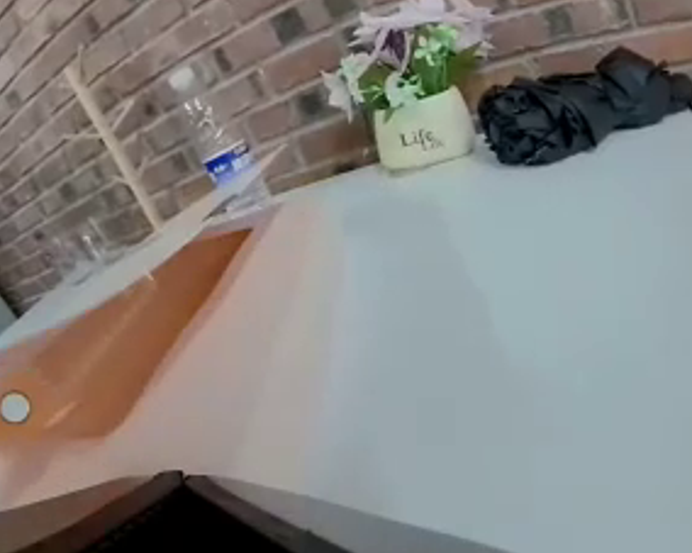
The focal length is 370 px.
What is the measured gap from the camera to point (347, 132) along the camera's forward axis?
1.867 ft

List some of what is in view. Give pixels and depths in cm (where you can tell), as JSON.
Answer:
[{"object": "round snap", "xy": [13, 408]}, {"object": "cover", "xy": [132, 339]}, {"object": "small potted flower", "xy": [425, 96], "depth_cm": 44.0}]

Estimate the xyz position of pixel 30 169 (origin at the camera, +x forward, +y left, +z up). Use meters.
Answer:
(0.584, 0.663, 0.260)

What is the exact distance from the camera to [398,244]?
1.135 ft

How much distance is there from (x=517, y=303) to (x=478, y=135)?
361 millimetres

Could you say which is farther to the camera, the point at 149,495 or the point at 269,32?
the point at 269,32

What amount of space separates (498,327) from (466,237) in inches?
4.36

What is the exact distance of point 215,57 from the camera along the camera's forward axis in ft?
1.647

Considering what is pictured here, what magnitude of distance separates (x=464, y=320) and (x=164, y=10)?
0.588m

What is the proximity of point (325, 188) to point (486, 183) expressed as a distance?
0.774 feet

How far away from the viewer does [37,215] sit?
647mm

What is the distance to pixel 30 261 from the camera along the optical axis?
2.376ft

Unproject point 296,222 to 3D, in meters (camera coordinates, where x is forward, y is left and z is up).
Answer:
(0.471, 0.061, 0.068)

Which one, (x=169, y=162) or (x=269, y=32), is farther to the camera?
(x=169, y=162)

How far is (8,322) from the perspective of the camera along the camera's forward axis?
71.7cm

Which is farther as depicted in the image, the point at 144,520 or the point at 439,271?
the point at 439,271

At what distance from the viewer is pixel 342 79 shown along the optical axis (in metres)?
0.453

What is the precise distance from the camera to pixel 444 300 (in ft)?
0.874
